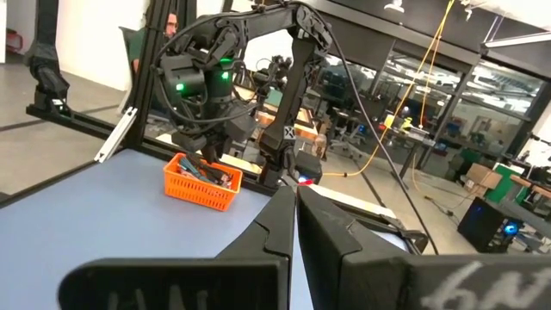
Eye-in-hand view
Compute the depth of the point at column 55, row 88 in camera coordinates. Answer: 0.69 meters from the camera.
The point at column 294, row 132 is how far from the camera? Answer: Looks like 0.68 meters.
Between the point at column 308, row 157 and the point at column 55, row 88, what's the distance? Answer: They're about 1.89 meters apart.
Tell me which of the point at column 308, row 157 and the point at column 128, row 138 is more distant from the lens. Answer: The farther one is the point at column 308, row 157.
